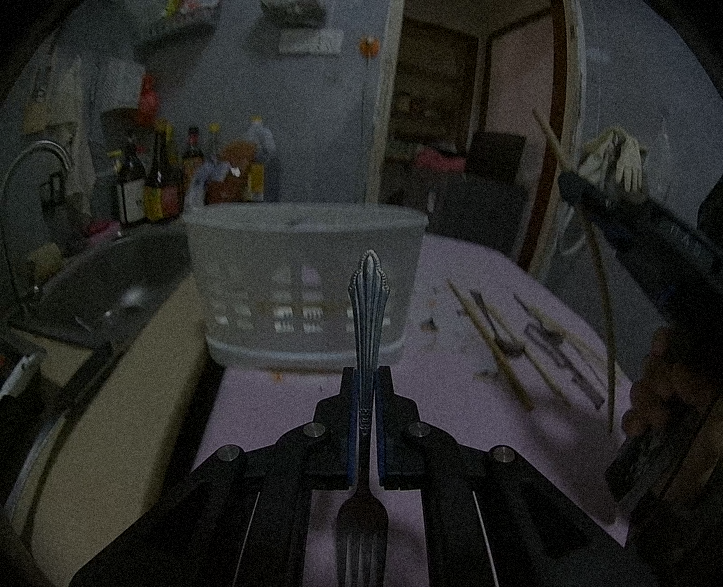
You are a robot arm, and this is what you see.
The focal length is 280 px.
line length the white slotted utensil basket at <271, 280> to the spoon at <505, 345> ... 0.251 m.
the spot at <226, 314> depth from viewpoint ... 0.200 m.
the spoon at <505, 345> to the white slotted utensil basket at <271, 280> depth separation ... 0.100 m.
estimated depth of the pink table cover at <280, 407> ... 0.195 m.
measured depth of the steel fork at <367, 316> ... 0.106 m.
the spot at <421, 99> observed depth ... 1.637 m.
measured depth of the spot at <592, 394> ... 0.221 m.
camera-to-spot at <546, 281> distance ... 0.963 m.
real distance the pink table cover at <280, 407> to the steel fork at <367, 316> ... 0.132 m.
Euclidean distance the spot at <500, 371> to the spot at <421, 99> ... 2.149 m.
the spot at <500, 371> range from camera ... 0.249 m.
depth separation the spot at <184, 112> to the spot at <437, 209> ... 0.646 m.
